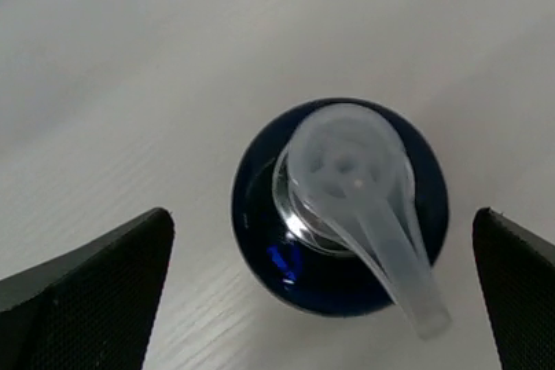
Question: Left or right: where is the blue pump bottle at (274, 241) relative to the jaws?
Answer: Left.

